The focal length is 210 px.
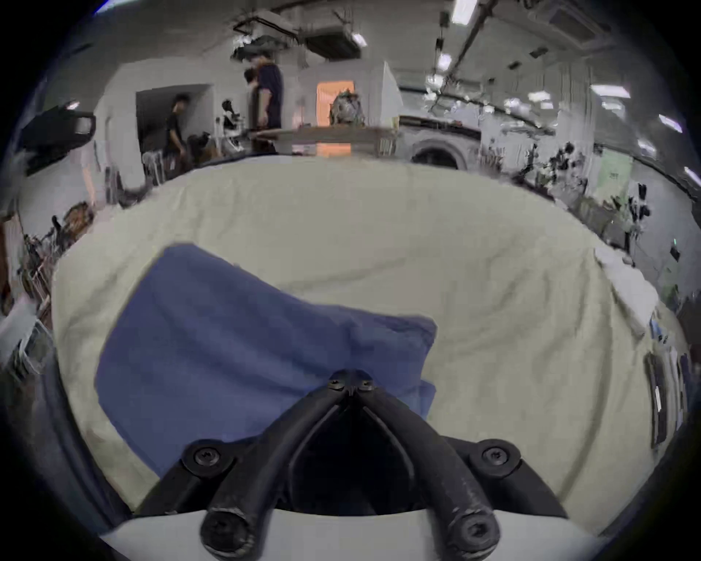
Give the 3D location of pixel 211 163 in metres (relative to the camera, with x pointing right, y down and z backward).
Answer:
(-0.720, -0.609, -0.811)

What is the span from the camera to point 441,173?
57.9 centimetres

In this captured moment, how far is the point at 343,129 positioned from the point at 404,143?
0.423m

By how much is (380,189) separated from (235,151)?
3.924 metres

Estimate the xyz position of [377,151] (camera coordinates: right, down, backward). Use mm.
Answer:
(194, -916, -1289)

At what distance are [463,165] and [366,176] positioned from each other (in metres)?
1.139

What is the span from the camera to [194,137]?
297.8 cm

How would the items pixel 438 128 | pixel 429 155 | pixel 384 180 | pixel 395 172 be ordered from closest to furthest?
pixel 384 180 → pixel 395 172 → pixel 438 128 → pixel 429 155

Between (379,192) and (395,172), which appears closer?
(379,192)

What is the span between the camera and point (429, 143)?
113.2cm

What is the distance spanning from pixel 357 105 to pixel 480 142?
86.1cm

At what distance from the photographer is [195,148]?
3013mm

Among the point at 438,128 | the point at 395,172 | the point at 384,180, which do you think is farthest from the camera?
the point at 438,128

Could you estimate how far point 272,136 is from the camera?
4.067 feet

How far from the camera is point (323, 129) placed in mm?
1077

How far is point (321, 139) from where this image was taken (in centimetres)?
119.1

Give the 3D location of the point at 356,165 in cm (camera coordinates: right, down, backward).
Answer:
(1.9, -36.2, -59.1)

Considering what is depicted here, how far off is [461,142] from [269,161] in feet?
3.923

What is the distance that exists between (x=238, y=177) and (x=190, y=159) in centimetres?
488.4

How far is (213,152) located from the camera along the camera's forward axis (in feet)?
11.474

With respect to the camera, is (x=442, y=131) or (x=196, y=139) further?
(x=196, y=139)

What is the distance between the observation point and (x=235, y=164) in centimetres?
75.7

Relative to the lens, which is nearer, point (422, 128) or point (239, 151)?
point (422, 128)
